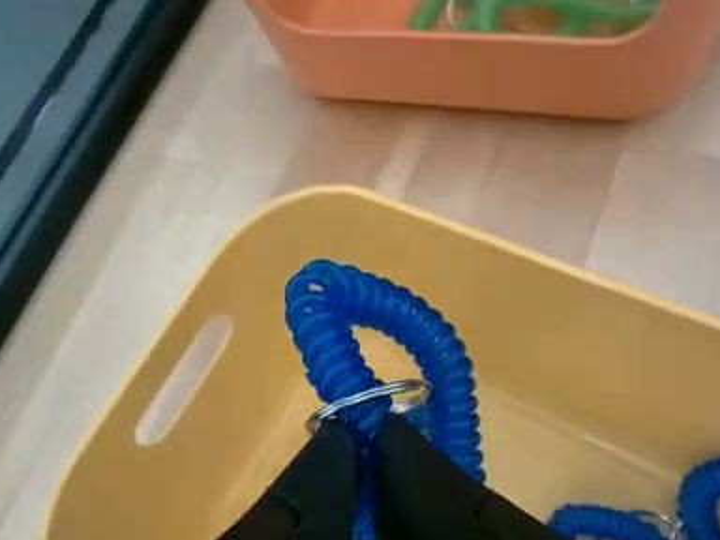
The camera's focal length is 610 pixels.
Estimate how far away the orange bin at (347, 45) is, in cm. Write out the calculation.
Physical span ≈ 16.9 cm
Opposite edges: (284, 60), (705, 60)
Span in the image = 705 - 284 = 421 px
Distance from the camera = focal length · physical span / span in the image = 610 · 16.9 / 421 = 24.5 cm
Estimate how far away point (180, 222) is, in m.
0.301
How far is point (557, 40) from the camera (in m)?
0.217
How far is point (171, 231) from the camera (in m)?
0.300
